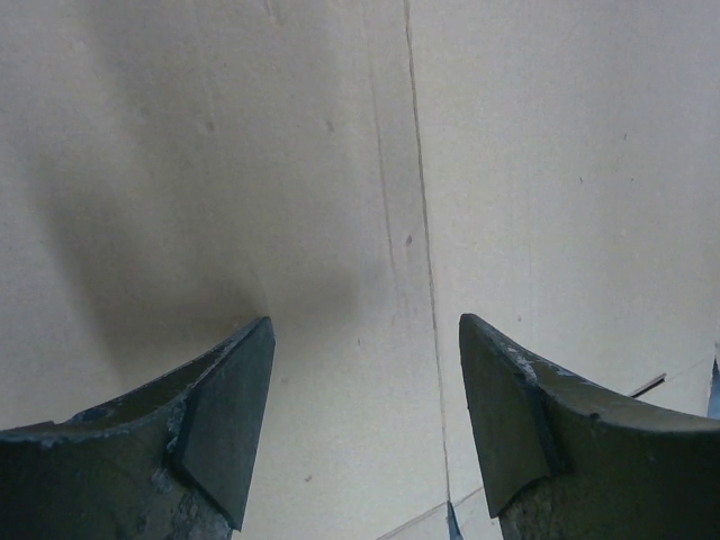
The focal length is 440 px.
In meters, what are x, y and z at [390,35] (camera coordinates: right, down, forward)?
(0.008, -0.082, 0.154)

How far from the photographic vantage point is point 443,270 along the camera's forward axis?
185mm

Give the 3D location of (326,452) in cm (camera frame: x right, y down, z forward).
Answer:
(-1.6, 7.4, 17.6)

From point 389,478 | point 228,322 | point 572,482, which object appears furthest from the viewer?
point 389,478

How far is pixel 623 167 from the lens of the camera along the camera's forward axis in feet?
0.751

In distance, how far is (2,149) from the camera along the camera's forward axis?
0.111m

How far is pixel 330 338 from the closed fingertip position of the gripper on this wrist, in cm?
2.2

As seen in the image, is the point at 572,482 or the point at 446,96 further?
the point at 446,96

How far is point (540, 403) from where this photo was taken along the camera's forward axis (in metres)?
0.080

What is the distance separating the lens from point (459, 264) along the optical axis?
0.619 ft

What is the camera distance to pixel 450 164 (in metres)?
0.176

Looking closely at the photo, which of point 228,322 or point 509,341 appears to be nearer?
point 509,341

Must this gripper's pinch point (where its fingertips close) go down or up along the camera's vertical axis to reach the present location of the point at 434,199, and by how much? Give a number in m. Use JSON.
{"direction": "up", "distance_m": 0.047}

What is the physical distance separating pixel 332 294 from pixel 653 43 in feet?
0.686

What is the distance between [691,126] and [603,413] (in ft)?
0.842

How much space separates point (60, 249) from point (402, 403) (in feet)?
0.449

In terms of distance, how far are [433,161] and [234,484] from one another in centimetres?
12.9

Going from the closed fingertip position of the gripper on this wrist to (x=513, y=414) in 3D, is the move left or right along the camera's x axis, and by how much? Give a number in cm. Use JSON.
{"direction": "right", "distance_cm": 3.4}

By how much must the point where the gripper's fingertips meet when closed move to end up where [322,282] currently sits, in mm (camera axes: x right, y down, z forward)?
(-14, -14, 11)

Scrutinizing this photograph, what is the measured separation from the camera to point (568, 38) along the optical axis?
0.193 m

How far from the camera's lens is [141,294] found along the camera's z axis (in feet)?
0.435

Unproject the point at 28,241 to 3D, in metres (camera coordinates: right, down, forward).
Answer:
(-0.091, -0.008, 0.117)

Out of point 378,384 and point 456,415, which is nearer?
point 378,384

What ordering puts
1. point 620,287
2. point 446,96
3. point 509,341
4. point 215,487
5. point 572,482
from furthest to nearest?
point 620,287
point 446,96
point 509,341
point 215,487
point 572,482

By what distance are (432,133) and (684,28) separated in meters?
0.172

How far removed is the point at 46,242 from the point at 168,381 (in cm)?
6.1

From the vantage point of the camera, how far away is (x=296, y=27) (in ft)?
0.454
